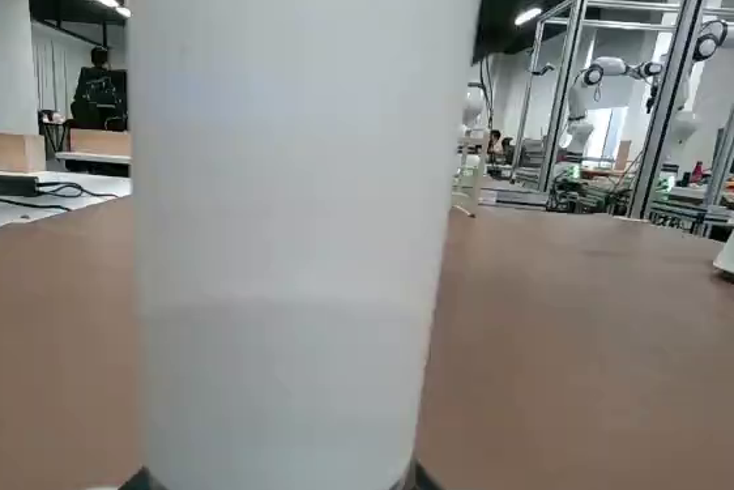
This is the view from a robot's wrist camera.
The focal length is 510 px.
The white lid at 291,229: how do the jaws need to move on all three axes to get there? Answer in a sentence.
Using the gripper's own axes, the move from the fingertips to the white lid at 291,229 is 0.5 centimetres right, 6.9 centimetres up and 6.6 centimetres back.

